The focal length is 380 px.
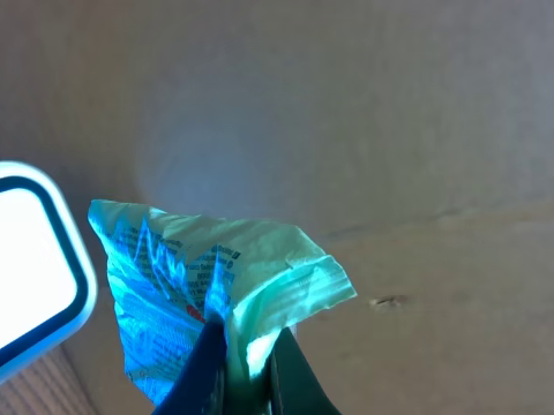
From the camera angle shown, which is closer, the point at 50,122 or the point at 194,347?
the point at 194,347

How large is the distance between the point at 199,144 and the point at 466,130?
0.142 meters

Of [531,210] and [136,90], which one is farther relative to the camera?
[136,90]

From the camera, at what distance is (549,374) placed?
0.688 feet

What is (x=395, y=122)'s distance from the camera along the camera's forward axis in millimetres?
191

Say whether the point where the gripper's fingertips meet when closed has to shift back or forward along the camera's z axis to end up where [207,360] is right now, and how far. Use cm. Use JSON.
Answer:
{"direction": "back", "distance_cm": 2.5}

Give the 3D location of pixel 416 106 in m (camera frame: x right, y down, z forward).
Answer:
(0.068, -0.050, 0.187)

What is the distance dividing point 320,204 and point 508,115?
99mm

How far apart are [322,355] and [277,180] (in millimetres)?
117

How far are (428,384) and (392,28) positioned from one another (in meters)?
0.202

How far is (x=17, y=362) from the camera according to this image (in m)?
0.155

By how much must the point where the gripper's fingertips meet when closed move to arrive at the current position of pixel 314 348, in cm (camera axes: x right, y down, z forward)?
(2.9, 5.6, 14.6)

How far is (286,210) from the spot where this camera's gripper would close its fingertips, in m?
0.128

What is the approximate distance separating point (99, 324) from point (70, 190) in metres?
0.099

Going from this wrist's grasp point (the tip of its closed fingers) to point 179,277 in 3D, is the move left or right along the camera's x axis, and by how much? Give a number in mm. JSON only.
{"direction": "left", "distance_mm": 22}

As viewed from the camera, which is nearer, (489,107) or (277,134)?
(489,107)

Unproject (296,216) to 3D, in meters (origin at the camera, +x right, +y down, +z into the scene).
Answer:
(0.011, 0.005, 0.218)

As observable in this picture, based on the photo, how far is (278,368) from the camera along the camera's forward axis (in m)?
0.068

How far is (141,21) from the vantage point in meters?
0.206

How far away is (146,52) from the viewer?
0.690 feet

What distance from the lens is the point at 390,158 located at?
7.75 inches

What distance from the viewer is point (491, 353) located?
0.214 m

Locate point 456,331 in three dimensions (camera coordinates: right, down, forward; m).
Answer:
(0.101, 0.070, 0.215)

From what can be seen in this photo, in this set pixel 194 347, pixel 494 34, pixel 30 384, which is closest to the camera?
pixel 194 347

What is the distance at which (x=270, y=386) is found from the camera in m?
0.076

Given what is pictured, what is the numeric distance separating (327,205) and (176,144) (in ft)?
0.317

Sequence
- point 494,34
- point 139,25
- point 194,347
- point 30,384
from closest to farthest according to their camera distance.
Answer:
1. point 194,347
2. point 494,34
3. point 139,25
4. point 30,384
